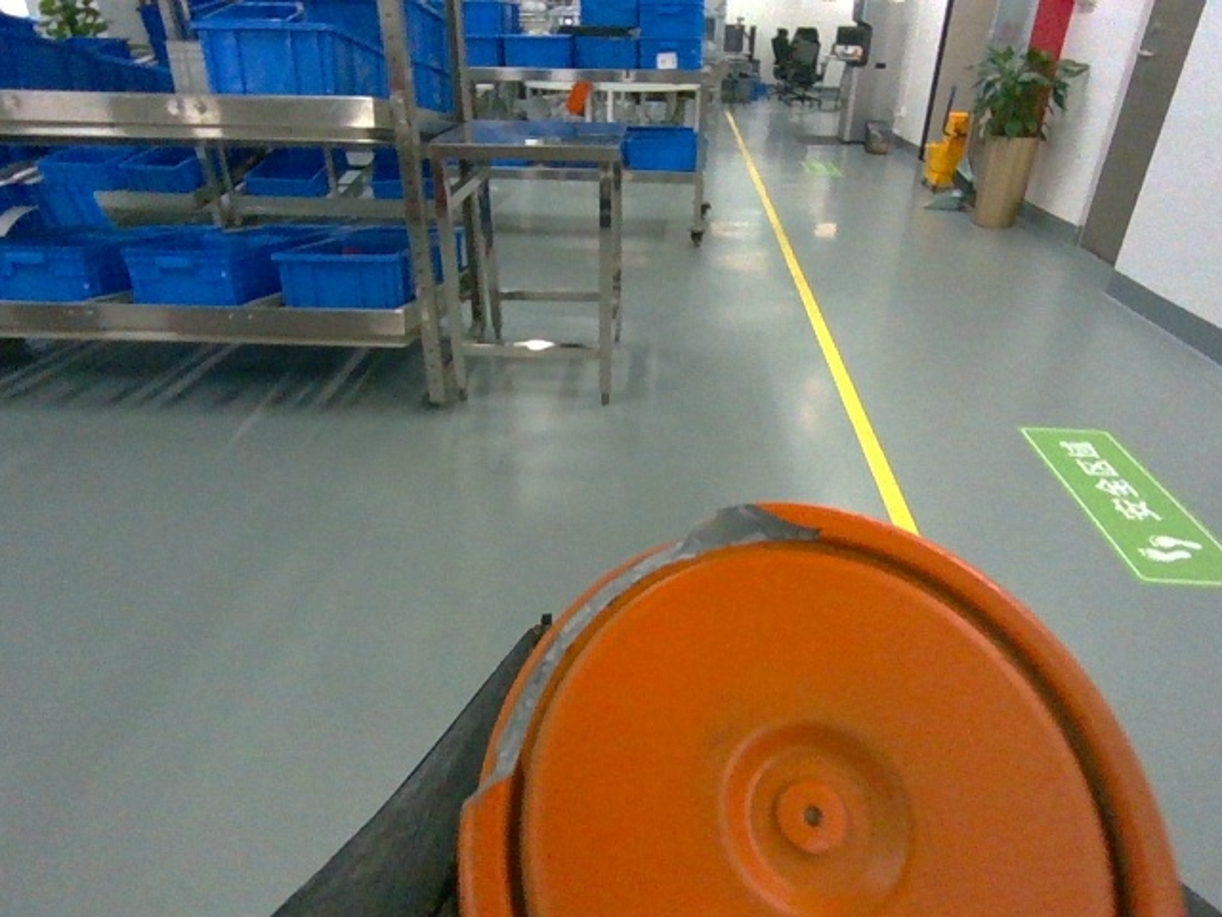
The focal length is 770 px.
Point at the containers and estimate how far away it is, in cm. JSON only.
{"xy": [354, 268], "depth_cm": 214.0}
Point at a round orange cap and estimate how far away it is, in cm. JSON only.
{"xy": [821, 747], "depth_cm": 7.6}
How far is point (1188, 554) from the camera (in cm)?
182.8
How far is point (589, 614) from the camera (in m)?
0.077
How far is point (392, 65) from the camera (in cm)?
194.5
